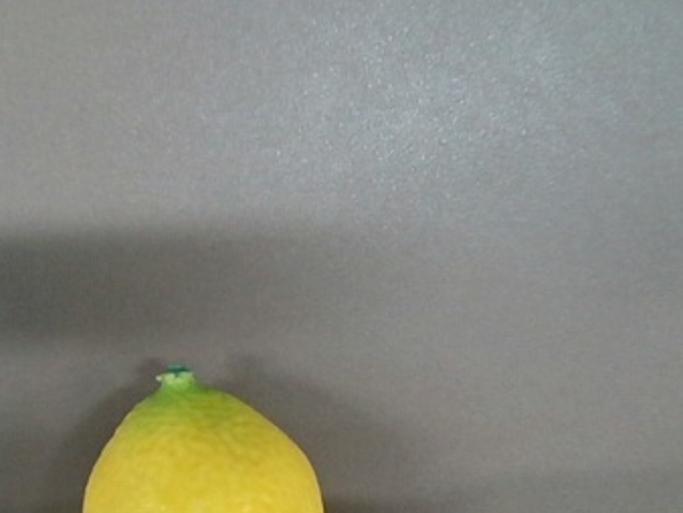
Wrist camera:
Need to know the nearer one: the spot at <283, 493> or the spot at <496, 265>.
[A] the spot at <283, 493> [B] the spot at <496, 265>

[A]

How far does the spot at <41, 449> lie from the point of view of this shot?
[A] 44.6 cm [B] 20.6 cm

[B]

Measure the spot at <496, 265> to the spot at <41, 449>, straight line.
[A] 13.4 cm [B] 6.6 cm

[A]

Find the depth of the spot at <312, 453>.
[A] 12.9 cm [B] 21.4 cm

[B]

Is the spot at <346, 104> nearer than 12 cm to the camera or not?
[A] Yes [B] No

[B]

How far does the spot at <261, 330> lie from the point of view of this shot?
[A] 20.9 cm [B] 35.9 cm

[A]

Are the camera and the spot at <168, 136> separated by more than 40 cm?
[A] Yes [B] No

[B]

